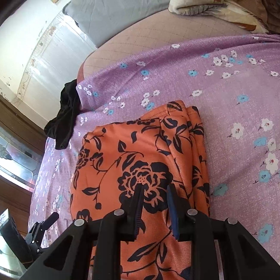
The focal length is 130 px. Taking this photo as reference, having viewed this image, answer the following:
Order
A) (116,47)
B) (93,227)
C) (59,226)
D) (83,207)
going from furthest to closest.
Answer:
(116,47) > (59,226) > (83,207) > (93,227)

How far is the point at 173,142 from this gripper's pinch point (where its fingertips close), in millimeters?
56

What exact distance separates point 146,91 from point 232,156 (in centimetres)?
27.0

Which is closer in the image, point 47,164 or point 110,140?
point 110,140

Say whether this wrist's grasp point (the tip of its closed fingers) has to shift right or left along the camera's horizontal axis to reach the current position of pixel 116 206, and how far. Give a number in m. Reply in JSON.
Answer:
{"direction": "left", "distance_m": 0.046}

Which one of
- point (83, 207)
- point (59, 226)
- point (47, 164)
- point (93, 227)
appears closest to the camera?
point (93, 227)

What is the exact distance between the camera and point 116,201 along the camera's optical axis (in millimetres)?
153

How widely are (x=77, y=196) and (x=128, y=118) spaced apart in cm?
21.5

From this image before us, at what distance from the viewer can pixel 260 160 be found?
113 millimetres

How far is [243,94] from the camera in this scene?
0.565ft

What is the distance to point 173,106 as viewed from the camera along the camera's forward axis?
20.2 centimetres

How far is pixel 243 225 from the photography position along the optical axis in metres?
0.088

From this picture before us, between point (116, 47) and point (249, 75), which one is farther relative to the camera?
point (116, 47)

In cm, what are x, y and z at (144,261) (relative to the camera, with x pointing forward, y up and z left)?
(8.4, -11.2, 0.0)

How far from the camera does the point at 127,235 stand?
62 millimetres

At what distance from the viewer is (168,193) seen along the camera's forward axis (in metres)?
0.106

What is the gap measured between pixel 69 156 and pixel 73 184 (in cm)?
26.6

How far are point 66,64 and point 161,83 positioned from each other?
1575mm

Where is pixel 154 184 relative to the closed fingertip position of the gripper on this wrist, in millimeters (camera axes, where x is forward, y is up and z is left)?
(10, 1, -1)

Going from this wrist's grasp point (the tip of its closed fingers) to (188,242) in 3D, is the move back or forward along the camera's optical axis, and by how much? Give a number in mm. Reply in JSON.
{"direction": "back", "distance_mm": 47}

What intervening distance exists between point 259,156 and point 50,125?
2.493 ft

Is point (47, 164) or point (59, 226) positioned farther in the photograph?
point (47, 164)

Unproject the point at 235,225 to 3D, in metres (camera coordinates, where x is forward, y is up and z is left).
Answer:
(0.051, -0.050, -0.056)

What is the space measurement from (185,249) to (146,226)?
52 mm

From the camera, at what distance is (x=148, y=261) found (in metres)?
0.083

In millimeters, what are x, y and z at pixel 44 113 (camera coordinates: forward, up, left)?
(1027, 275, 943)

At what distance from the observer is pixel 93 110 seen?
54.1cm
